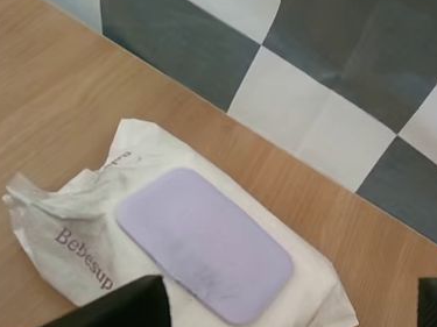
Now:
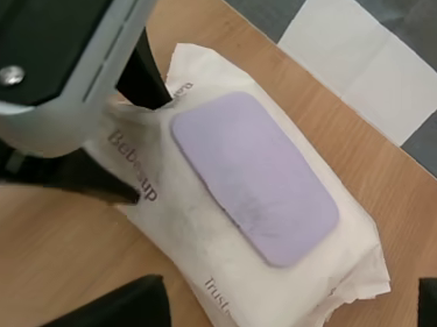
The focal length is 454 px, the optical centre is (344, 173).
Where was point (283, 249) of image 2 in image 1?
[248, 306]
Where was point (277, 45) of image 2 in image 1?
[227, 114]
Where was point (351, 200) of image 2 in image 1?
[309, 250]
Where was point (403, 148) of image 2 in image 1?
[358, 193]
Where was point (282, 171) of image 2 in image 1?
[239, 232]
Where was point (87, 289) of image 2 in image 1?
out of view
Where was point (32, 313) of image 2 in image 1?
out of view
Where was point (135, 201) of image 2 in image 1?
moved
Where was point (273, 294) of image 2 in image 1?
out of view
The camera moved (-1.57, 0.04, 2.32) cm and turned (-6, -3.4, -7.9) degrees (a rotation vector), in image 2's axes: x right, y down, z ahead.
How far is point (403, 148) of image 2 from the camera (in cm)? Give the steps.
Match in image 1: (358, 193)
Lens distortion: small
Corrected for the turn = (358, 193) rotated by (6, 3.4, 7.9) degrees = (385, 149)
Disparity in x = 385 - 403 = -18 px
Pixels from centre = 385 - 344 = 41 px
Depth = (focal length * move right - pixels from centre * move ahead) / disparity = (454 * (-1.57) - 41 * 2.32) / (-18) = (-712.78 - 95.12) / (-18) = -807.9 / (-18) = 44.9 cm
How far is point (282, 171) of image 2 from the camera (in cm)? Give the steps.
Match in image 1: (239, 232)
Lens distortion: small
Corrected for the turn = (239, 232) rotated by (6, 3.4, 7.9) degrees = (264, 171)
Disparity in x = 264 - 282 = -18 px
Pixels from centre = 264 - 344 = -80 px
Depth = (focal length * move right - pixels from centre * move ahead) / disparity = (454 * (-1.57) - (-80) * 2.32) / (-18) = (-712.78 - (-185.6)) / (-18) = -527.18 / (-18) = 29.3 cm
